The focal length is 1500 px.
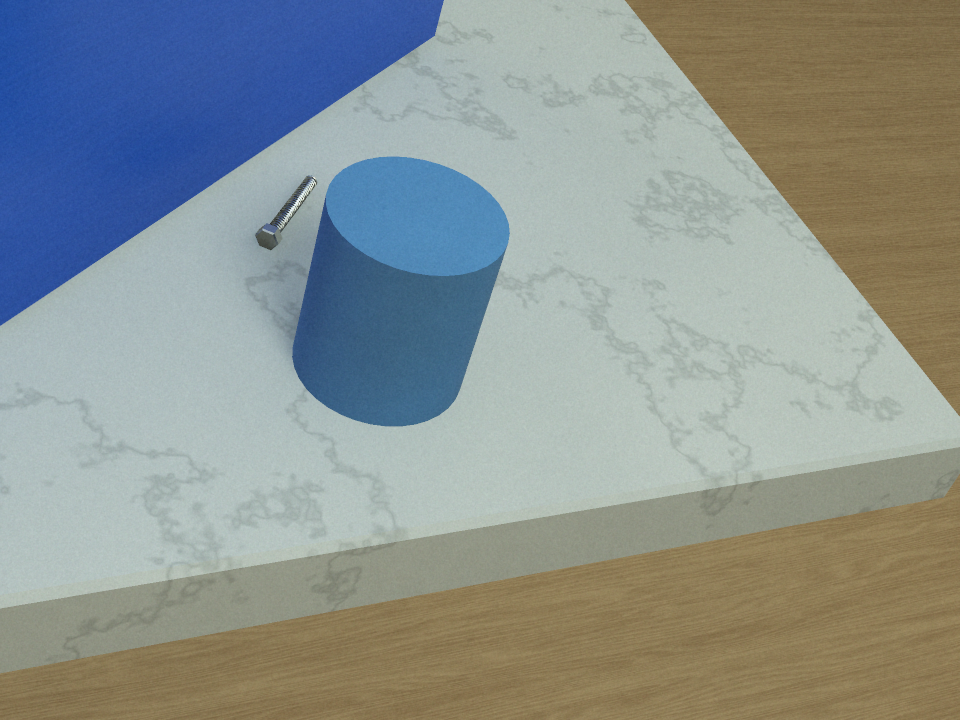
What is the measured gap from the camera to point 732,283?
460 mm

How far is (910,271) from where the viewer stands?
1.692m

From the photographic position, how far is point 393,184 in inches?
14.48

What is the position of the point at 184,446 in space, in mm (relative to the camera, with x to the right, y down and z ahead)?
(-71, 21, 358)

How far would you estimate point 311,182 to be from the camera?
1.436ft

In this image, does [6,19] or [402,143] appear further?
[402,143]

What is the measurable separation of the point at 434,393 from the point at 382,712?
0.766 m

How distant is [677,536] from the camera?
1.330 ft

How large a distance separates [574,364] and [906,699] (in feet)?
3.022

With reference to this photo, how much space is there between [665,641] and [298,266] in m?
0.860

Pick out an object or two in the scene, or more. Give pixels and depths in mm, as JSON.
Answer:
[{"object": "bolt", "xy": [274, 229], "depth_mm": 415}]

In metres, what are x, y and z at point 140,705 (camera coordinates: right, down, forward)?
(-0.239, 0.243, 1.054)

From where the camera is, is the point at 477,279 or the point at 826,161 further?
the point at 826,161

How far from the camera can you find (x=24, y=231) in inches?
14.05

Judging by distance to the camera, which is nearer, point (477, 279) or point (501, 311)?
point (477, 279)

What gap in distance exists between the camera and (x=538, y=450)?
15.21 inches

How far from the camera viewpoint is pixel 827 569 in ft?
4.322

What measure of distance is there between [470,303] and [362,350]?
0.029 m
